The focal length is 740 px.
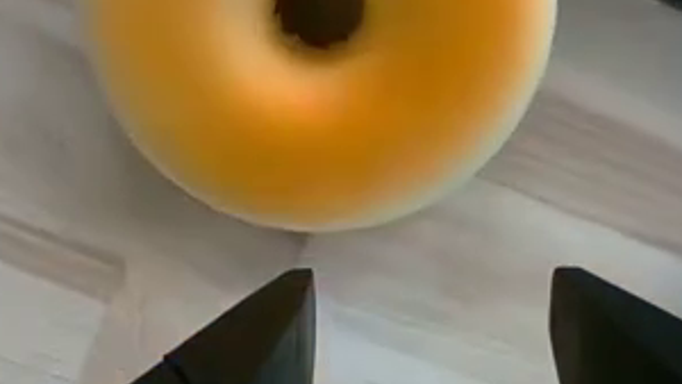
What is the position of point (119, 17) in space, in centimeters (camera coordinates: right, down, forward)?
(-3.3, -2.7, 11.2)

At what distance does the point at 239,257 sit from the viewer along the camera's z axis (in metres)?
0.155

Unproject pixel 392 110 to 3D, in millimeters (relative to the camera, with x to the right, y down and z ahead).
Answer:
(9, -13, 120)

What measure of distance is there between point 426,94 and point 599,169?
0.203 feet

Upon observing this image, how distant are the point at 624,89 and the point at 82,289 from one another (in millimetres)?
123

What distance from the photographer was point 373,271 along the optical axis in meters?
0.159

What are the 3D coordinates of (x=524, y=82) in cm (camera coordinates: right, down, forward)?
(3.0, -1.8, 11.9)

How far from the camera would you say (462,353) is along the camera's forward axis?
0.540ft

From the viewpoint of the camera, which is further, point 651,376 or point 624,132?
point 624,132

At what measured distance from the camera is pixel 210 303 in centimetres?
15.6

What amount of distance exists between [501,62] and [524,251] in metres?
0.059

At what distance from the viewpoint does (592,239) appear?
0.164 meters

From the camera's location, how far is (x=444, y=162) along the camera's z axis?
0.405ft

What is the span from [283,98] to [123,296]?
0.200 ft

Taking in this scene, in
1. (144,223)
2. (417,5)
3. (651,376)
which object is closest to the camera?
(651,376)

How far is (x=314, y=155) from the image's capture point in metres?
0.121

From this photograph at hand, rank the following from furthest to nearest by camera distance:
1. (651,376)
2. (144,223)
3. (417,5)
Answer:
(144,223)
(417,5)
(651,376)

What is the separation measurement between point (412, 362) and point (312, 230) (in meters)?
0.050

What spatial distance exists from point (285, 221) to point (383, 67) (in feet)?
0.103

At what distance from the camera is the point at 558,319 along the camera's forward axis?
105 millimetres

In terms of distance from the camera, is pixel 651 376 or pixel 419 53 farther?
pixel 419 53

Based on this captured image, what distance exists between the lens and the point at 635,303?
0.091 metres

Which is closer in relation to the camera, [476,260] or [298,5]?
[298,5]
